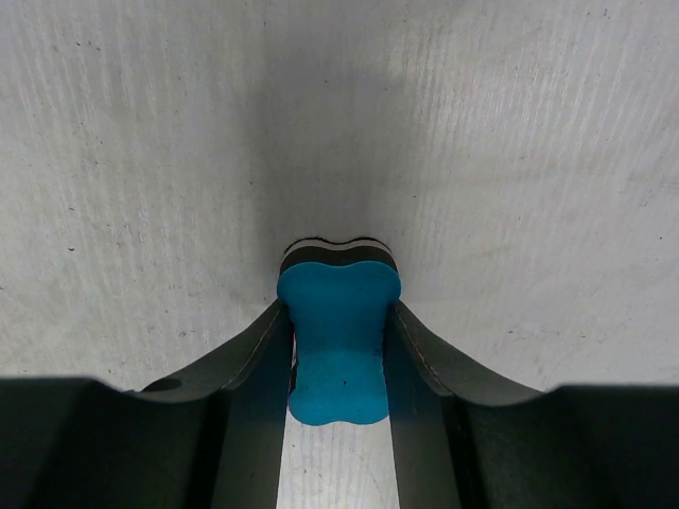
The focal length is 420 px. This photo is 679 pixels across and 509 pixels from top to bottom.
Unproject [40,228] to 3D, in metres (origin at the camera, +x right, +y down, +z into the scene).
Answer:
(-0.103, -0.011, 0.141)

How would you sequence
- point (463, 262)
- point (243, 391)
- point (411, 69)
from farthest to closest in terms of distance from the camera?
point (463, 262) > point (411, 69) > point (243, 391)

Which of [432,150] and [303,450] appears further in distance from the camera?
[303,450]

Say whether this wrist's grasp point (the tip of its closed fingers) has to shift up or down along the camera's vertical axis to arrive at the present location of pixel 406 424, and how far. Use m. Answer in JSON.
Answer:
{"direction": "down", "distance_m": 0.021}

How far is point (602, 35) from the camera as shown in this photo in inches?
4.55

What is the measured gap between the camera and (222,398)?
0.209 ft

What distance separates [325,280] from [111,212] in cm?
7.6

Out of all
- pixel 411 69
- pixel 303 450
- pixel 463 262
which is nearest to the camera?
pixel 411 69

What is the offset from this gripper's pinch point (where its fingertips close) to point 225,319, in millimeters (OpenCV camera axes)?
(-43, 5, 11)

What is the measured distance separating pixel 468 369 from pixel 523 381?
11.2cm

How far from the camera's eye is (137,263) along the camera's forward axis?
14.8 cm

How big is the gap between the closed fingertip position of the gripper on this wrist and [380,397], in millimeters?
37

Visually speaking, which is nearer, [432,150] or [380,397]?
[432,150]

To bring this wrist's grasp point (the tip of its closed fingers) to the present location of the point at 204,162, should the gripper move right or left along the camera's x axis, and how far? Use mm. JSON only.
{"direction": "left", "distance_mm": 42}

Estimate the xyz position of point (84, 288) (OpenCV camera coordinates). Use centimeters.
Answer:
(-9.5, 1.1, 15.3)

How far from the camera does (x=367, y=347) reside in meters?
0.143

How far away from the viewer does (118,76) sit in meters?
0.118

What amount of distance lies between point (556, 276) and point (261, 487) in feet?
0.411

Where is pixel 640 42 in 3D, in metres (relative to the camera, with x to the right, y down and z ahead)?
(0.085, -0.062, 0.117)

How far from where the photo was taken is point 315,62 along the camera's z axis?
0.117 meters

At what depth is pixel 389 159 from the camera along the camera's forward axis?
0.131 meters

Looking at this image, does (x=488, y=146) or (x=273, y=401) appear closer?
(x=273, y=401)

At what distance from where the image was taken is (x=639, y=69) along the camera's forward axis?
0.120 meters

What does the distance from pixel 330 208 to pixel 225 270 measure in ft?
0.148

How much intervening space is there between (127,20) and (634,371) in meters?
0.227

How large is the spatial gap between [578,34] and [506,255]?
0.070 m

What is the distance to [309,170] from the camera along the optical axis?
13.2 centimetres
